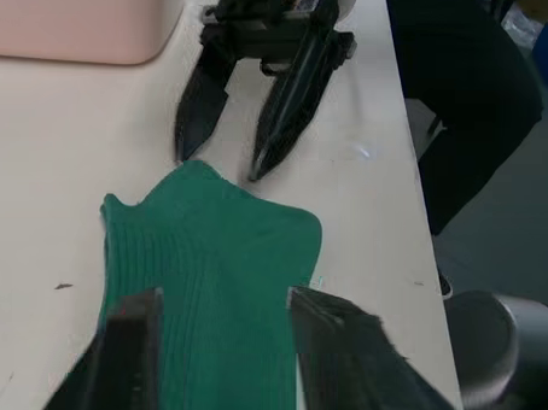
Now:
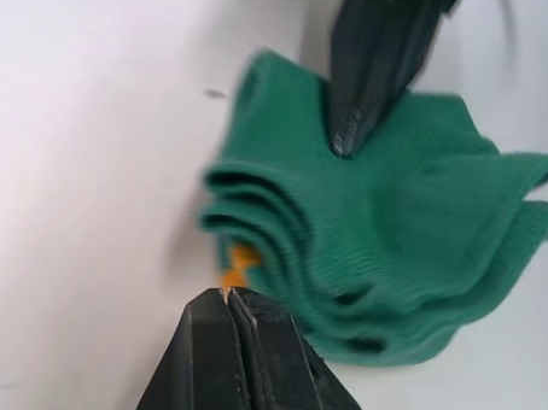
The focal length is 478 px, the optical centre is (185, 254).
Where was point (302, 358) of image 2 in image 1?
on the gripper
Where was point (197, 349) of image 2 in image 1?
on the gripper
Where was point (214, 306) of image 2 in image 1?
on the gripper
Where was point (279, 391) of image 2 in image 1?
on the gripper
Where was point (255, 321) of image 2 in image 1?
on the gripper
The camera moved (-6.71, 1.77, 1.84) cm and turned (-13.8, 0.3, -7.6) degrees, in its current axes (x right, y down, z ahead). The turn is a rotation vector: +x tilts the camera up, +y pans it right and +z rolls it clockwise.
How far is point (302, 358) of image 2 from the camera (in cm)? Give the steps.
In image 1: it moves with the camera, so can't triangulate
Estimated depth ≈ 6.9 cm
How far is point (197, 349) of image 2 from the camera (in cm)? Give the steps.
In image 1: it moves with the camera, so can't triangulate
Estimated depth ≈ 6.9 cm
